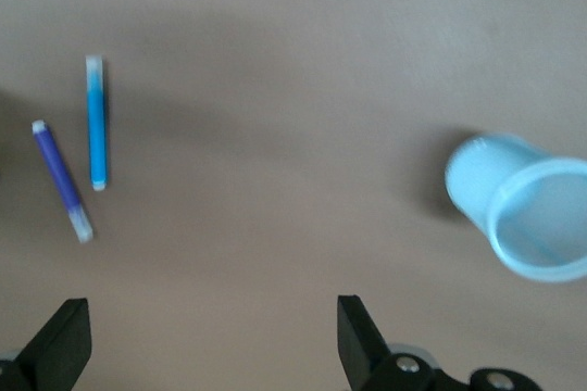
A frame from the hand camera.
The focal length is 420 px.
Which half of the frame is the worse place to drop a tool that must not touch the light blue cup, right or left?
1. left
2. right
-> 2
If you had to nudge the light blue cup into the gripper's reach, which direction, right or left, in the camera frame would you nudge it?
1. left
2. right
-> 1
